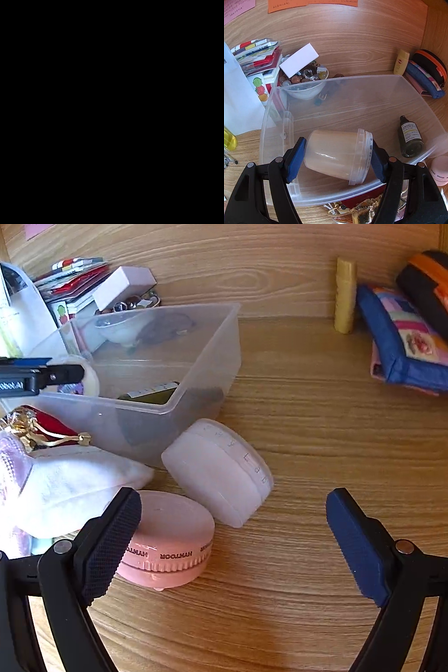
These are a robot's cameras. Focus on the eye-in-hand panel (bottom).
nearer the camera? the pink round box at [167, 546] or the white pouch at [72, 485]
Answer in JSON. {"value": "pink round box"}
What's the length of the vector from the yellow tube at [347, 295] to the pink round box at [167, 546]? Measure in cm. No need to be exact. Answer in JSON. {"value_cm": 32}
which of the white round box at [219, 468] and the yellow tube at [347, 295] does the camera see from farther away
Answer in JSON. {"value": "yellow tube"}
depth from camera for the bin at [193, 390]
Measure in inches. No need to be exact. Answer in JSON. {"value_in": 7}
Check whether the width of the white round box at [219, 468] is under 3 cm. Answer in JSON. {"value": false}
